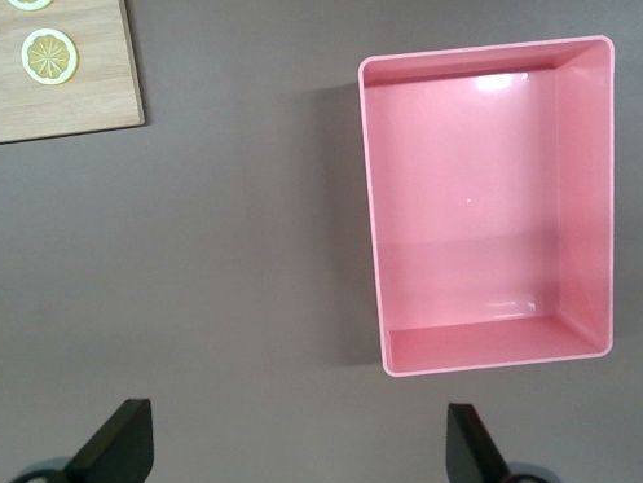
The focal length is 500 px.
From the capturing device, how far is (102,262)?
606mm

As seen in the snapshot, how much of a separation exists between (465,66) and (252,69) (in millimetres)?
232

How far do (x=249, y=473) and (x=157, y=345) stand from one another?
0.685 ft

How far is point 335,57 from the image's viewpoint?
0.552 metres

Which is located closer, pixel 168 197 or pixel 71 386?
pixel 168 197

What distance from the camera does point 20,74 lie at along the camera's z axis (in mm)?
550

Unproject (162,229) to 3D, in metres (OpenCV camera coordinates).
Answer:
(-0.188, -0.014, 0.597)

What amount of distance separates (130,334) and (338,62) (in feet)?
1.346

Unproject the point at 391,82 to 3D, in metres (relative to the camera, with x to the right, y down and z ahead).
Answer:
(0.078, -0.178, 0.552)

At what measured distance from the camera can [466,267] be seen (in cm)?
59.6

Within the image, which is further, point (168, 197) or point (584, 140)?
point (168, 197)

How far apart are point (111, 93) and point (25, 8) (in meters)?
0.123

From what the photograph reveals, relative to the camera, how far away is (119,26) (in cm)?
53.7

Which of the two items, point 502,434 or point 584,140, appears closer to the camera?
point 584,140

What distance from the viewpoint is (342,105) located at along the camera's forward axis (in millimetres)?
563

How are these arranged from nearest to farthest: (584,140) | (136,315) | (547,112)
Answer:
(584,140) < (547,112) < (136,315)

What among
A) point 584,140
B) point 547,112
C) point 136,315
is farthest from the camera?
point 136,315

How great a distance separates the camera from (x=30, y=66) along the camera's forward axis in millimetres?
547

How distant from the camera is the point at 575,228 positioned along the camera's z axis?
0.550 metres

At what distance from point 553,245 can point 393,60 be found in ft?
0.981

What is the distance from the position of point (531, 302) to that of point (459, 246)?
0.114 metres

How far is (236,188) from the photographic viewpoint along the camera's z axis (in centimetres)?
58.5

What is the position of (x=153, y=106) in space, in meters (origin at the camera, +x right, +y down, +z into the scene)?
(-0.190, -0.153, 0.568)
